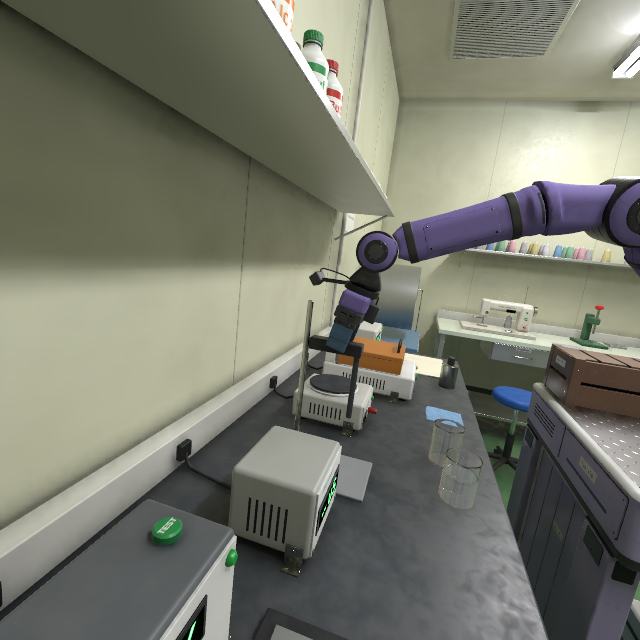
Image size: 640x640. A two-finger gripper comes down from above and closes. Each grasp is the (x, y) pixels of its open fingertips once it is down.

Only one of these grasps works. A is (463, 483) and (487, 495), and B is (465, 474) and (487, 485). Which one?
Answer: B

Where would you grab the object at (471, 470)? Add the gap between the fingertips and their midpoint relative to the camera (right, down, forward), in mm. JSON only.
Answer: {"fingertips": [[439, 467], [482, 482]], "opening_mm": 82, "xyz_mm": [282, 310, 712]}

